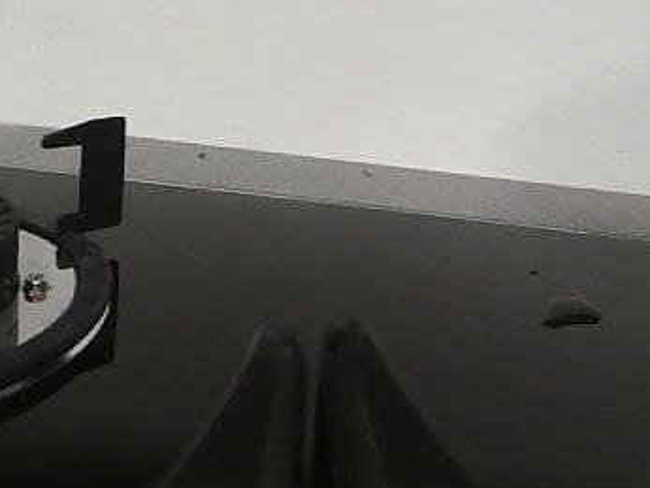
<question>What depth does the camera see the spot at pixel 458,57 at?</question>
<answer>56.0 centimetres.</answer>
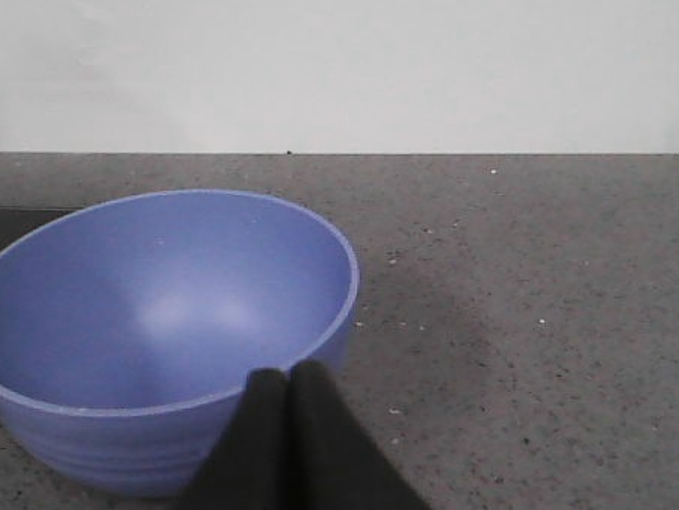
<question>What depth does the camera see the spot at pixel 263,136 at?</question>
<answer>56.6 centimetres.</answer>
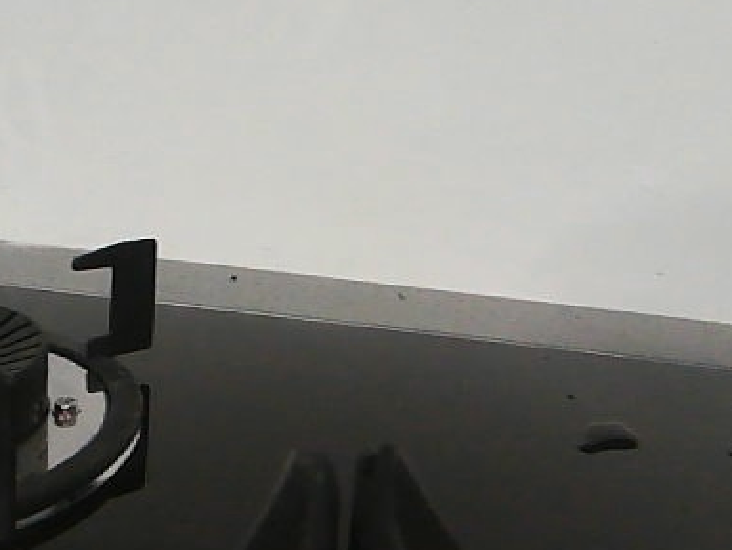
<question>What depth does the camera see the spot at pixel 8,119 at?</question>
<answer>58.3 centimetres.</answer>
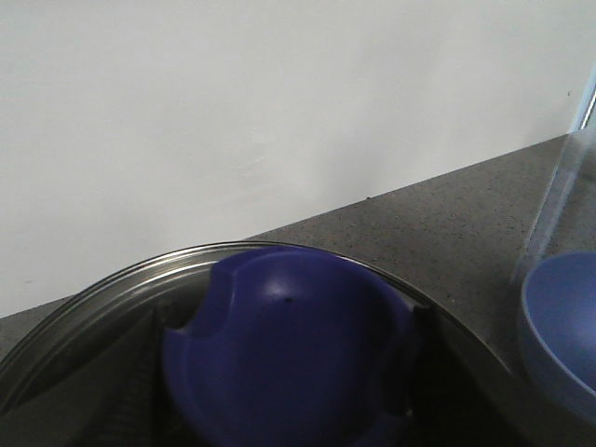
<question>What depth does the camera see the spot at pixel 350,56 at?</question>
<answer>39.8 centimetres.</answer>
